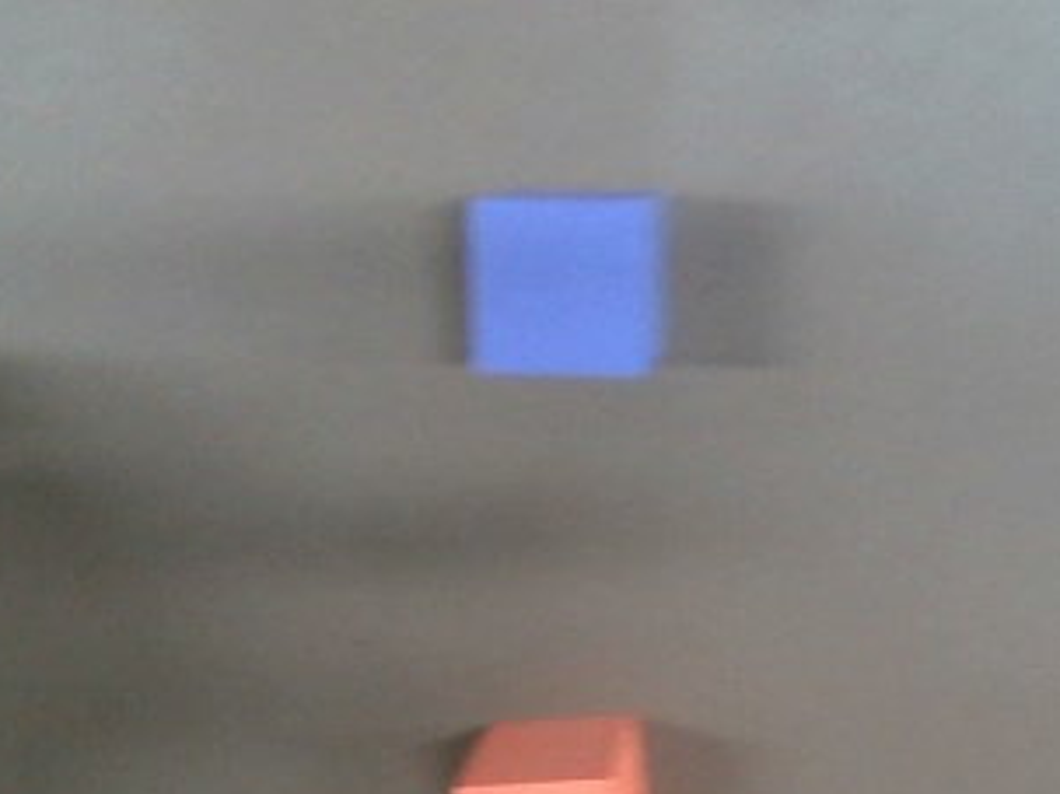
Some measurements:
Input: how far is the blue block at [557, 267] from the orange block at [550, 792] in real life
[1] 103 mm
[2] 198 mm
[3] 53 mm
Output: 2
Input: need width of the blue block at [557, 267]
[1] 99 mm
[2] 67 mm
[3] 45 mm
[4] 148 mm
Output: 2
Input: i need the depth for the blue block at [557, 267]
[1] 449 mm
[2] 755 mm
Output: 1
